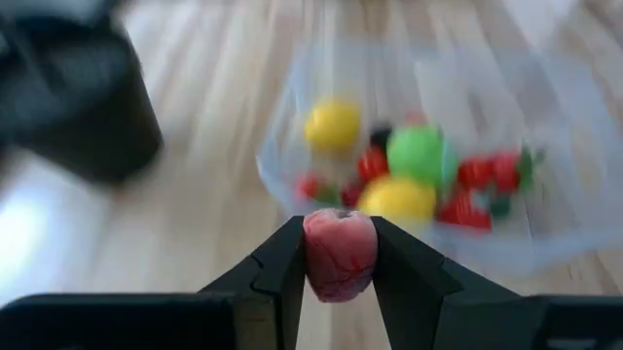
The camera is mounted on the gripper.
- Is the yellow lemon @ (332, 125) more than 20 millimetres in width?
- Yep
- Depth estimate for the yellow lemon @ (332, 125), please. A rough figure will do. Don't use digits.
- Two hundred fifty millimetres
